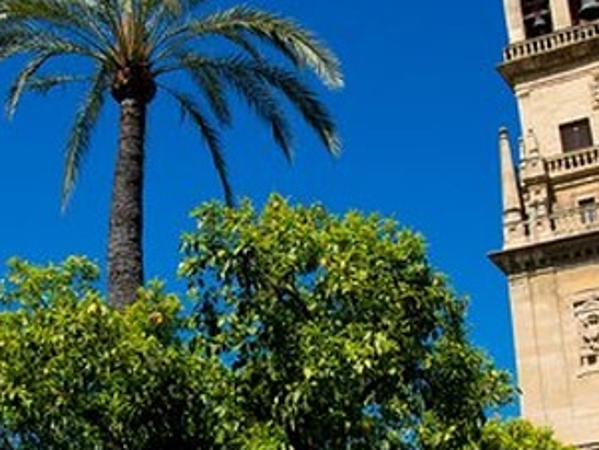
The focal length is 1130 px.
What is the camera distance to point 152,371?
12.4 meters

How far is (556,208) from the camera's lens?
124ft

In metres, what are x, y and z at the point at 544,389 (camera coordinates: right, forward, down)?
(7.54, 35.65, 5.08)

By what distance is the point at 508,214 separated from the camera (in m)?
38.1

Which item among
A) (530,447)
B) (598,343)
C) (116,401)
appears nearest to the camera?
(116,401)

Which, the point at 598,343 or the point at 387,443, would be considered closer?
the point at 387,443

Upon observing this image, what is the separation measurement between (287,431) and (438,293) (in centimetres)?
273

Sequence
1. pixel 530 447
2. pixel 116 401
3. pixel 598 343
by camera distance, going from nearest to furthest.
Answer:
1. pixel 116 401
2. pixel 530 447
3. pixel 598 343

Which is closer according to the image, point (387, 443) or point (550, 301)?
point (387, 443)

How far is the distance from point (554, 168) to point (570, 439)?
9.18 metres

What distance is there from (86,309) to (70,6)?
799cm

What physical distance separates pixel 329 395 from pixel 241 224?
2421 millimetres

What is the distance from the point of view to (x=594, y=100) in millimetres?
39047

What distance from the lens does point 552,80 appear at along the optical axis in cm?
4003

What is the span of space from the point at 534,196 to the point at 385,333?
2616cm

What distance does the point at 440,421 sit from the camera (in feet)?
45.1

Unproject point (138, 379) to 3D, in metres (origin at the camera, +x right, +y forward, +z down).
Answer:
(-1.76, 12.22, 1.68)

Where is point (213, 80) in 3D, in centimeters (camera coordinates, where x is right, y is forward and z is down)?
(-153, 1995, -255)

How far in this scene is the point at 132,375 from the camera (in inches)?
480

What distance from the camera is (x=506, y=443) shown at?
19.5 m

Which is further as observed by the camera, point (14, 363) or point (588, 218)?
point (588, 218)

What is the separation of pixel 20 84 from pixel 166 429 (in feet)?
29.2

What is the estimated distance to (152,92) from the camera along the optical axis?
18970 mm
